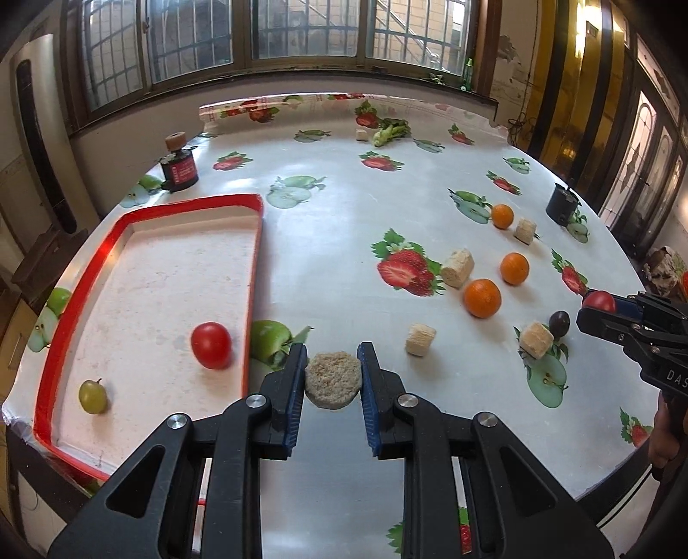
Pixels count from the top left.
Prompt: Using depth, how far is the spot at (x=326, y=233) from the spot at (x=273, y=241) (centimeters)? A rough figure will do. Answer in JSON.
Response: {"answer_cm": 6}

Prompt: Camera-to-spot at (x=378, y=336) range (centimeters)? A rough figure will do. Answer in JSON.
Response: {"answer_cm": 21}

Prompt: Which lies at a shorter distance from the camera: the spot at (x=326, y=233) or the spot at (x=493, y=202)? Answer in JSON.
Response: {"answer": "spot at (x=326, y=233)"}

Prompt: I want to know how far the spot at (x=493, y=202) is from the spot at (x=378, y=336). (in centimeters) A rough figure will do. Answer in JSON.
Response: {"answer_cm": 34}

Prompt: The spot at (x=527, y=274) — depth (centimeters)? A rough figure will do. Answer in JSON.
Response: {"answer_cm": 23}

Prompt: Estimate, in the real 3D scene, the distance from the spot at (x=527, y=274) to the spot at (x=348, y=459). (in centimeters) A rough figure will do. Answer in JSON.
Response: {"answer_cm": 26}

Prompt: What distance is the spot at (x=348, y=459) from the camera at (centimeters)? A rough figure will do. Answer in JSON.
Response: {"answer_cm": 14}

